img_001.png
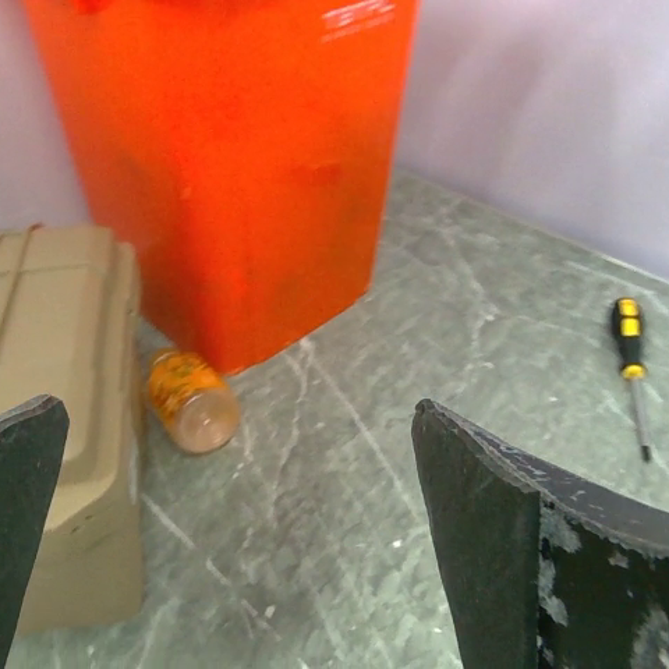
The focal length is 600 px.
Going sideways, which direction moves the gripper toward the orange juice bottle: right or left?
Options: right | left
left
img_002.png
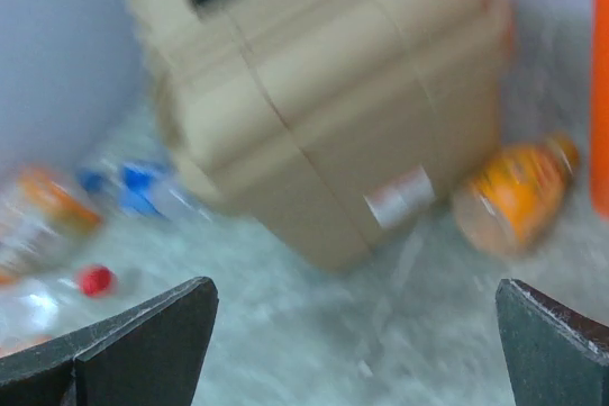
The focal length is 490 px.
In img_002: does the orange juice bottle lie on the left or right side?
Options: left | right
right
